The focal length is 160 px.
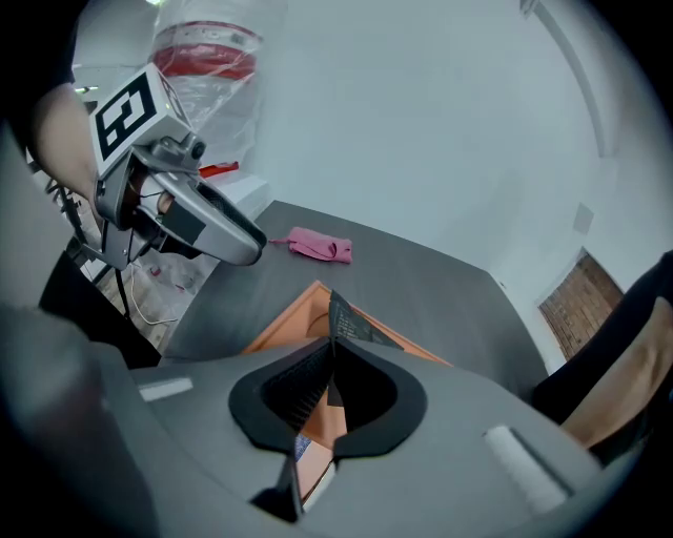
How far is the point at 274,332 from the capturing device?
5.51 inches

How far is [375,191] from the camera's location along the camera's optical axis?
496 millimetres

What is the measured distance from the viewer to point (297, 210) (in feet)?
1.636

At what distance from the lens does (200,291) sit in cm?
20.6

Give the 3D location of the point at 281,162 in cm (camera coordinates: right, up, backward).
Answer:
(-17.4, 32.1, -43.7)

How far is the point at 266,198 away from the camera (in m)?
0.439

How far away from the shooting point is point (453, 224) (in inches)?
21.84

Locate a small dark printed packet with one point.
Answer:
(353, 321)

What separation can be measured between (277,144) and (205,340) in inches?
20.70

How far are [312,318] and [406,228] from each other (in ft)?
1.790

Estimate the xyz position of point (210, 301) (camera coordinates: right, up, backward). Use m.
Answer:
(-0.193, -0.057, -0.204)

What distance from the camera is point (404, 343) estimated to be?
0.172m

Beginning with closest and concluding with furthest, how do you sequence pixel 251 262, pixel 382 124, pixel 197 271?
1. pixel 251 262
2. pixel 197 271
3. pixel 382 124

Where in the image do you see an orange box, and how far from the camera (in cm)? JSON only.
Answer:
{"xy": [285, 326], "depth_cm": 14.9}

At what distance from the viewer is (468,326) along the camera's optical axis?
333 mm

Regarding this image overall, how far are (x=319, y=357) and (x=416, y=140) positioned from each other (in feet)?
1.898

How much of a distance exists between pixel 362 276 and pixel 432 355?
0.216 m

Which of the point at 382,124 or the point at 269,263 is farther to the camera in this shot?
the point at 382,124
